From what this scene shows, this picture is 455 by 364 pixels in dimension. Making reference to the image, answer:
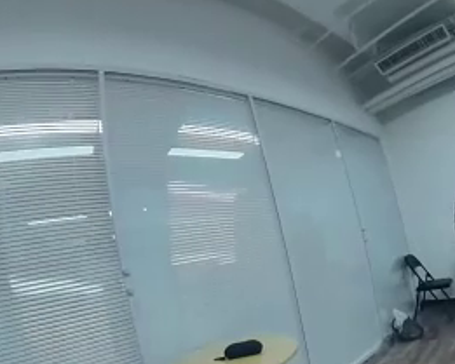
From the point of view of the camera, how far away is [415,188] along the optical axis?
314.6 cm

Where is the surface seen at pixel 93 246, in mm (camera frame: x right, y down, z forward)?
(-674, 289, 1214)

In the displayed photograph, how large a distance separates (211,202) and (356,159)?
6.843ft

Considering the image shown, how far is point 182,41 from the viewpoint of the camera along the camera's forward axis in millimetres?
2184

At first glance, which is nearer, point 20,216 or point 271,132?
point 20,216

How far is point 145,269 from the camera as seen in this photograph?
1.300 meters

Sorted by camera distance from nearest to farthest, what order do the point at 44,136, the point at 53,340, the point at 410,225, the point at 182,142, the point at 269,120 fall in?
1. the point at 53,340
2. the point at 44,136
3. the point at 182,142
4. the point at 269,120
5. the point at 410,225

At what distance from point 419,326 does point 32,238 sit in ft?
11.521

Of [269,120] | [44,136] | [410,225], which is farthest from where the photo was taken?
[410,225]

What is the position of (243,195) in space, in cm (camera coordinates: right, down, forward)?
(10.8, 9.3, 184.9)

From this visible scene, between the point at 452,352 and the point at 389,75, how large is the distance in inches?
130.28

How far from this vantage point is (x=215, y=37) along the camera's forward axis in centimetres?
242.3

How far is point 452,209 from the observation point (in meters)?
2.717

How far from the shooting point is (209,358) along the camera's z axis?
1046mm

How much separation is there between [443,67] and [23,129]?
12.961ft

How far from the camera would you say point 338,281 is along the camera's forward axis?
6.782ft

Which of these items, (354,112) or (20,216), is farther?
(354,112)

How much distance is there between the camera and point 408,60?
2.936 metres

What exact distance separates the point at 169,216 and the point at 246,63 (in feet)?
5.579

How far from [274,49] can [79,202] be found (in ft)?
8.276

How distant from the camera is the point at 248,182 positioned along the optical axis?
6.326ft

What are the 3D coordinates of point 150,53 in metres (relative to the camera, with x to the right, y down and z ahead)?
(-0.552, -0.970, 1.960)

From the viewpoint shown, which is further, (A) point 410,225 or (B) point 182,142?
(A) point 410,225
